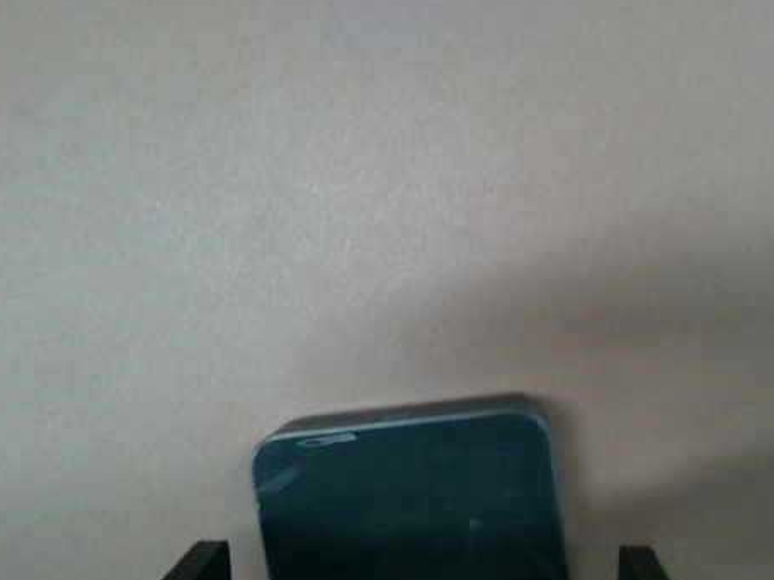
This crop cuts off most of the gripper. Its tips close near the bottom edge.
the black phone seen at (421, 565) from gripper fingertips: 0.5 cm.
